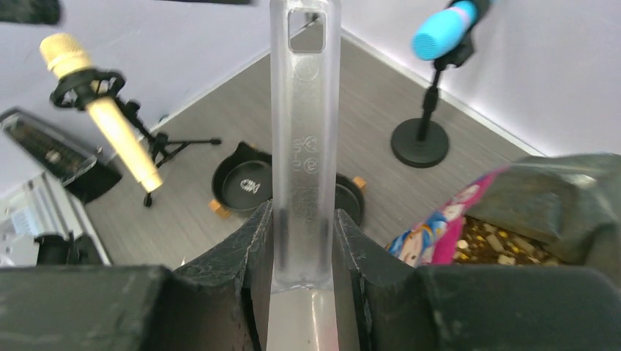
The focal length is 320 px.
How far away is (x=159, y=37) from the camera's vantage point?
0.67 meters

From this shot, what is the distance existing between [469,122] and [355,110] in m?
0.23

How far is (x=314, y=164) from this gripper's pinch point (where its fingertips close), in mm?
39

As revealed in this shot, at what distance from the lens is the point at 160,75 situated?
73.0 cm

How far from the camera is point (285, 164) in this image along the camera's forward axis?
11.8 centimetres

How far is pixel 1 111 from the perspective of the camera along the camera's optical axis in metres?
0.58

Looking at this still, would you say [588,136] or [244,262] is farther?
[588,136]

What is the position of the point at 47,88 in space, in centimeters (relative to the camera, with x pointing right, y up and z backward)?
(-51.0, 17.1, -60.5)

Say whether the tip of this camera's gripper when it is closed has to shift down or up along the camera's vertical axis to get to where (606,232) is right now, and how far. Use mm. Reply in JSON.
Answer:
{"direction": "down", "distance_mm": 26}

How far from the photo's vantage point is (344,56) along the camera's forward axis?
76.8 cm

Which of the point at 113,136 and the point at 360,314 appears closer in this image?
the point at 360,314

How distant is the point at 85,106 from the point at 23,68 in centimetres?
26.6

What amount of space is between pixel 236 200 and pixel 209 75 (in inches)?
15.70

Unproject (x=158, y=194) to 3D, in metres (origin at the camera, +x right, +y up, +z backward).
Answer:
(-0.313, -0.037, -0.642)

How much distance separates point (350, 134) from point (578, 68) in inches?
14.77

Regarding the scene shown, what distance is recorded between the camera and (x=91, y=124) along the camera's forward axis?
69.6 cm

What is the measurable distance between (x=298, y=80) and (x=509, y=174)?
7.26 inches

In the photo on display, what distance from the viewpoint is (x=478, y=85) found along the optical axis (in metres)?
0.62

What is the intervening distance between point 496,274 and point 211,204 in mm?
568

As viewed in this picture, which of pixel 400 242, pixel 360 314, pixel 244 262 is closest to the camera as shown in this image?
pixel 360 314

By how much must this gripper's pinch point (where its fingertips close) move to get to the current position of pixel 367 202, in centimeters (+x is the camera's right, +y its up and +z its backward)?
(10.3, -3.0, -42.8)

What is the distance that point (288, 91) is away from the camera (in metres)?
0.11

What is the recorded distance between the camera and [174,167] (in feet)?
2.20

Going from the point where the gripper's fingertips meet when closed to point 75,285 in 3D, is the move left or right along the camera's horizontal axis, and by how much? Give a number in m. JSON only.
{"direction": "left", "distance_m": 0.022}

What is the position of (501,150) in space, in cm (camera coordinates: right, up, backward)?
(35.7, 5.0, -59.5)

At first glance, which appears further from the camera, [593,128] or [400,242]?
[593,128]

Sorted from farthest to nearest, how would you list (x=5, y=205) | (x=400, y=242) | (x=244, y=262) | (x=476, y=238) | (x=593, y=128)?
(x=5, y=205) → (x=593, y=128) → (x=476, y=238) → (x=400, y=242) → (x=244, y=262)
